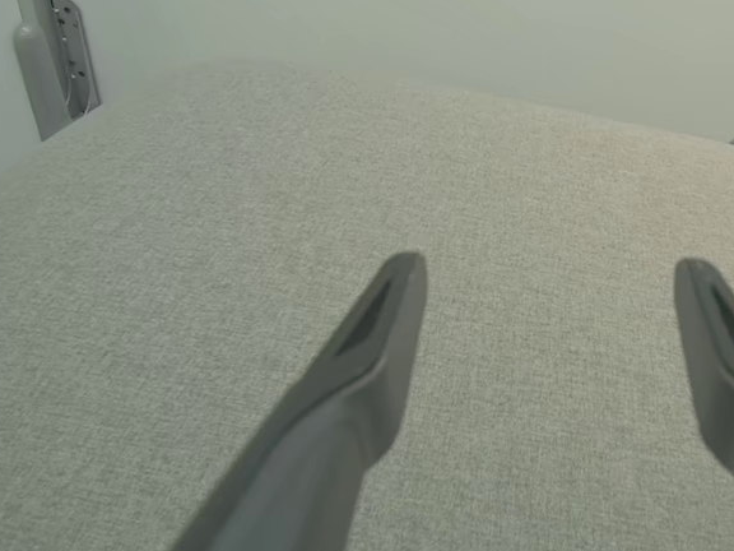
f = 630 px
Depth check: which is nearer the camera, the spot at pixel x=41, y=429 or the spot at pixel x=540, y=17?
a. the spot at pixel x=41, y=429
b. the spot at pixel x=540, y=17
a

Please determine whether the spot at pixel x=488, y=88 is closer to the camera than the spot at pixel x=382, y=295.
a. No
b. Yes
a

What's the depth to the spot at pixel x=618, y=138?
a. 295 mm
b. 713 mm
c. 459 mm
c

With the spot at pixel x=129, y=532 as zero, what's the depth of the spot at pixel x=41, y=246?
a. 72 mm
b. 171 mm
c. 111 mm
d. 47 mm
c

